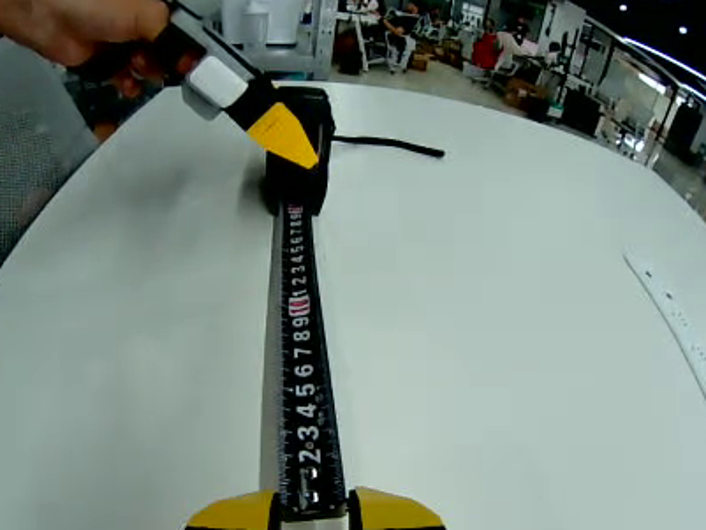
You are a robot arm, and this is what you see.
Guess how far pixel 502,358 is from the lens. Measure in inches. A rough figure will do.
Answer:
8 inches.
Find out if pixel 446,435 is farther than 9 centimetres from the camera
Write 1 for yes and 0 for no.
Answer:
1
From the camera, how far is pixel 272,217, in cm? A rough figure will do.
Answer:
26 centimetres.
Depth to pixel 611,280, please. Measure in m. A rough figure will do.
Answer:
0.28 metres.
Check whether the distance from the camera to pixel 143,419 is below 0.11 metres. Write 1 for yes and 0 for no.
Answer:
0
